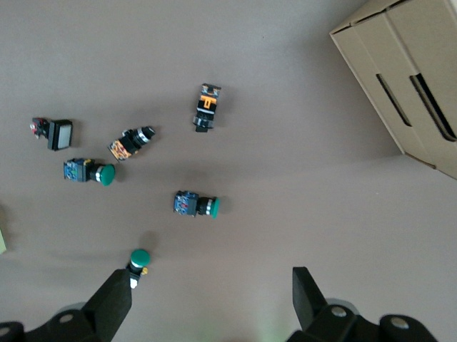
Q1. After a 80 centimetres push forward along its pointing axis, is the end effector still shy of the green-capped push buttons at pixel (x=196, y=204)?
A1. No.

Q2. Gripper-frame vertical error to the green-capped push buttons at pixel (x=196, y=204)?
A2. Down by 3.5 centimetres.

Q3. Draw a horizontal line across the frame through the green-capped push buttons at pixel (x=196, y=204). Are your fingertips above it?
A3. No.

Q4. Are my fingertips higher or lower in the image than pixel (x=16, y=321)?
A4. Higher.

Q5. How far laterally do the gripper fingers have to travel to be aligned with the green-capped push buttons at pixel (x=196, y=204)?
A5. Left by 4.7 centimetres.

